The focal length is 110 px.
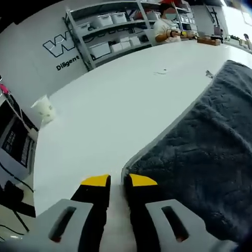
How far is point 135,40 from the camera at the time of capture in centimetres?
198.8

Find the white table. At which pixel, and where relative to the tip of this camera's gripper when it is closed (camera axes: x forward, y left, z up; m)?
[104, 115], offset (0.128, 0.036, 0.074)

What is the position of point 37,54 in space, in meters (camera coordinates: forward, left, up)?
(1.395, 1.829, 1.518)

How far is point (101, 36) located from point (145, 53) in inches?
78.10

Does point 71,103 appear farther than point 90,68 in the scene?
No

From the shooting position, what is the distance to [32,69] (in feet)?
4.929

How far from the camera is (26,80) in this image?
5.056 ft

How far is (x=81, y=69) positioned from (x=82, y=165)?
2486 millimetres

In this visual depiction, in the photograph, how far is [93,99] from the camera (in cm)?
34.0

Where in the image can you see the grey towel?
[214, 147]

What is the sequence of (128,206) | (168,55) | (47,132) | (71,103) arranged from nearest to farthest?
(128,206), (47,132), (71,103), (168,55)

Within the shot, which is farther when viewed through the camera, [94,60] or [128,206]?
[94,60]

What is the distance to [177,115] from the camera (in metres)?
0.184

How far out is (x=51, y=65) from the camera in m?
1.701

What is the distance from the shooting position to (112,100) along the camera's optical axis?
289 millimetres

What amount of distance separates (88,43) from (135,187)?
8.663 ft

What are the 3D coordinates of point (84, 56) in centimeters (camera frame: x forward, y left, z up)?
(187.3, 84.2, 146.0)

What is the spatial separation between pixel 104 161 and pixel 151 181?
0.308 ft

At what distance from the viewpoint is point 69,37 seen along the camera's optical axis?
5.105 ft
